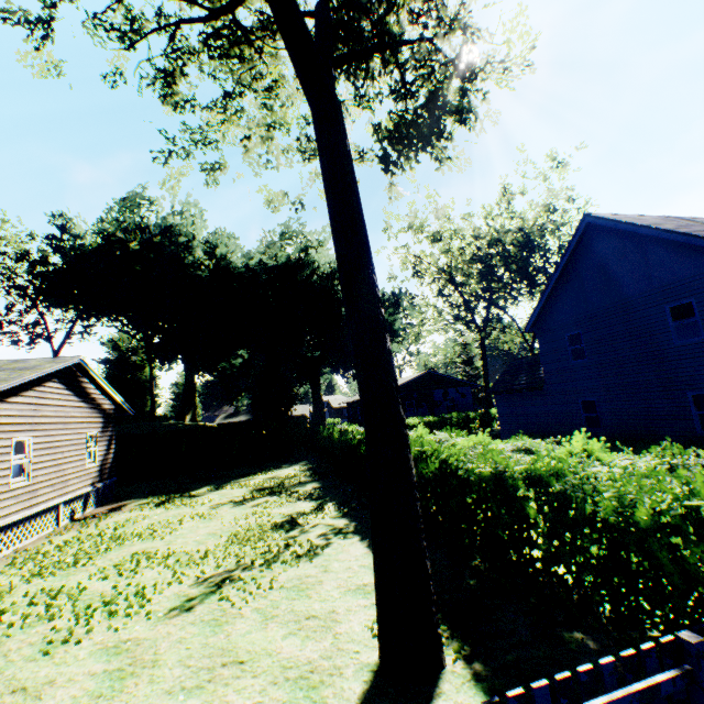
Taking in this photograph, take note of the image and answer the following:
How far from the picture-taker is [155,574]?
8.18 m

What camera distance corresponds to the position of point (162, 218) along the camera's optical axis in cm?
3956

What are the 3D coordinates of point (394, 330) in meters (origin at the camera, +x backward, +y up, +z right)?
(-39.81, 2.43, 4.79)

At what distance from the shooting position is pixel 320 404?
46.0 meters

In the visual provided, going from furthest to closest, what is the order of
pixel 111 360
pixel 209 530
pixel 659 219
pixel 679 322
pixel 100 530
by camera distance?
pixel 111 360 → pixel 659 219 → pixel 679 322 → pixel 100 530 → pixel 209 530

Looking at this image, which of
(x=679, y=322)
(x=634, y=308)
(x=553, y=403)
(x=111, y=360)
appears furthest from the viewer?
(x=111, y=360)

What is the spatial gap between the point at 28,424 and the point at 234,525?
8.13 metres

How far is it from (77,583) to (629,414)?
2067cm

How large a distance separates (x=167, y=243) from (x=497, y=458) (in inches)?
1798

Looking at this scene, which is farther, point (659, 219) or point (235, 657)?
point (659, 219)

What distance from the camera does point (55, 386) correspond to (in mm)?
14008

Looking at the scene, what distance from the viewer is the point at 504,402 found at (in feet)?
79.8

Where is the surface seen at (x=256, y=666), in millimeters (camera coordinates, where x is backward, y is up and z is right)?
(-4781, -4266, -1292)

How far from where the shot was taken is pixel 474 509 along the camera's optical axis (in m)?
6.34

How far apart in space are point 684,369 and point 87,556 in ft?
70.1

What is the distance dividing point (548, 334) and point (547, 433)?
5.84 m

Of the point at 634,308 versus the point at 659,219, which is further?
the point at 659,219

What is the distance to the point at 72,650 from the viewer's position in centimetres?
558

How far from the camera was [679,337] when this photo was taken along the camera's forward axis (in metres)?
22.6

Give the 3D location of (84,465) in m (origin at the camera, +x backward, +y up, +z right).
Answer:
(-15.78, -5.10, -12.01)

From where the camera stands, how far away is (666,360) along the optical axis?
567 inches

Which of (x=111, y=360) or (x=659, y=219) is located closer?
(x=659, y=219)

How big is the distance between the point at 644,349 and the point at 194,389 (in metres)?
46.6
